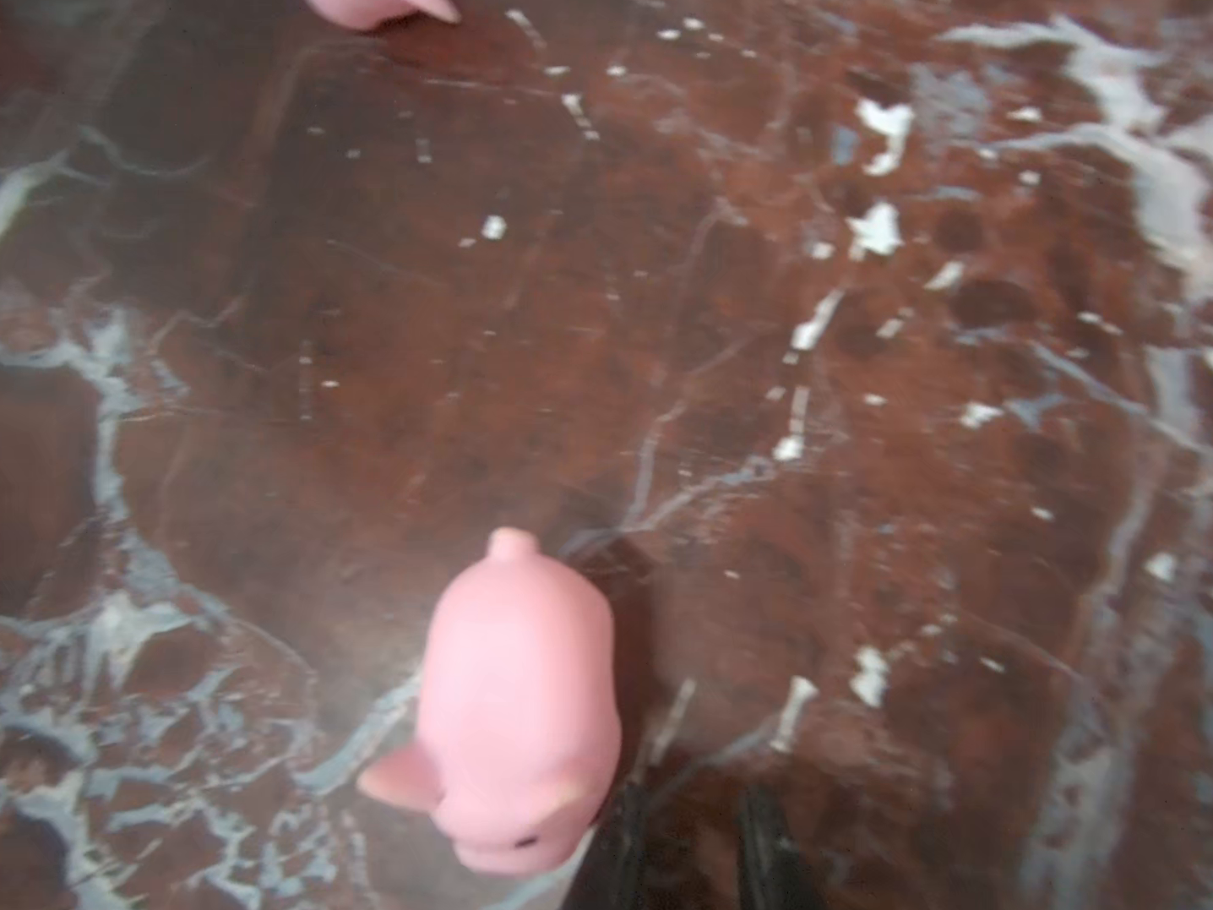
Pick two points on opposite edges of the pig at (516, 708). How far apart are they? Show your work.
Actual size ≈ 3.3 cm
Edge pixels: (423, 667), (619, 755)
Apparent size = √((619 − 423)² + (755 − 667)²) = 215 px
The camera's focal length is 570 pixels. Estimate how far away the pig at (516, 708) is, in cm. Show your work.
Distance from the camera = focal length × actual size / apparent size = 570 × 3.3 / 215 = 8.7 cm
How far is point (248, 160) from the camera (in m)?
0.145
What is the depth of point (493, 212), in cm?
13.1
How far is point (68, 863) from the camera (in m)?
0.114
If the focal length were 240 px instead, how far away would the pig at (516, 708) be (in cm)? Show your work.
Distance from the camera = focal length × actual size / apparent size = 240 × 3.3 / 215 = 3.7 cm
